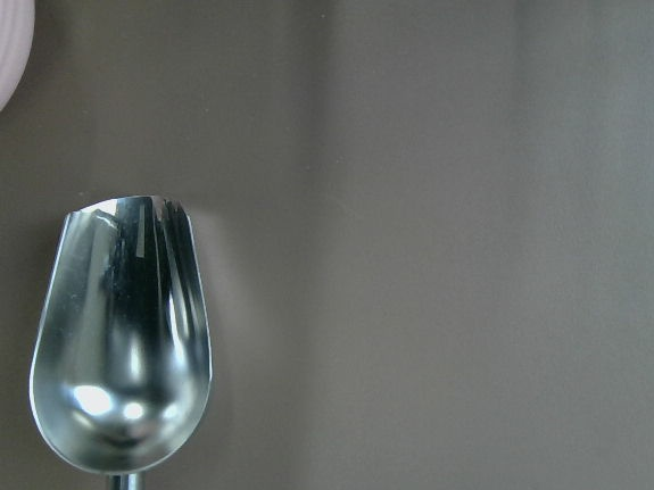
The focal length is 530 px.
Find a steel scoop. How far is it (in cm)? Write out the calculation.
Pixel: (122, 368)
Endpoints: (102, 472), (155, 197)
Span in pixels = √((155 − 102)² + (472 − 197)²) = 280 px
Real span ≈ 14.6 cm
Distance from the camera = focal length × real span / span in pixels = 530 × 14.6 / 280 = 27.6 cm
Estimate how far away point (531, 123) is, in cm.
28.6
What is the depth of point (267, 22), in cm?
29.0
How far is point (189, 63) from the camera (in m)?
0.294
